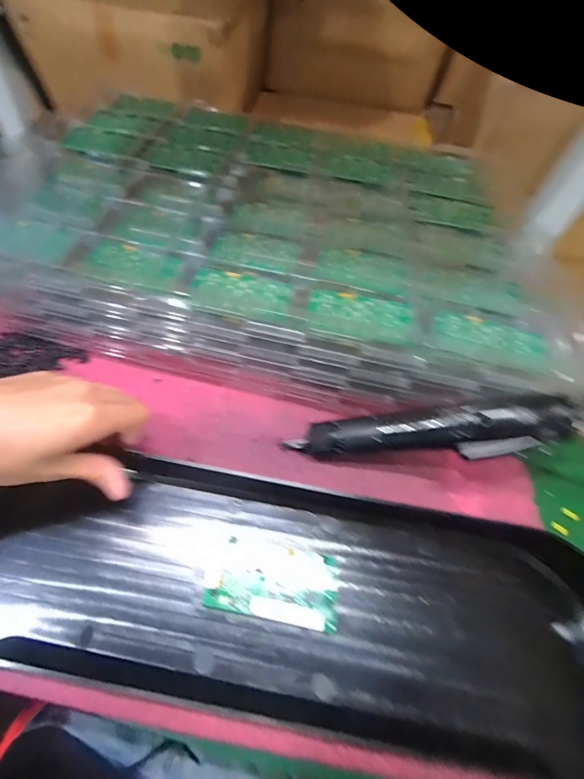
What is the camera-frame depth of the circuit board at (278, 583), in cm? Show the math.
Opposite edges: (206, 565), (338, 594)
True size across the line of sight ~ 10.2 cm
Size in pixels = sqrt((338 - 206)**2 + (594 - 565)**2) = 135 px
Focal length ~ 360 px
Distance = focal length * true size / size in pixels = 360 * 10.2 / 135 = 27.2 cm
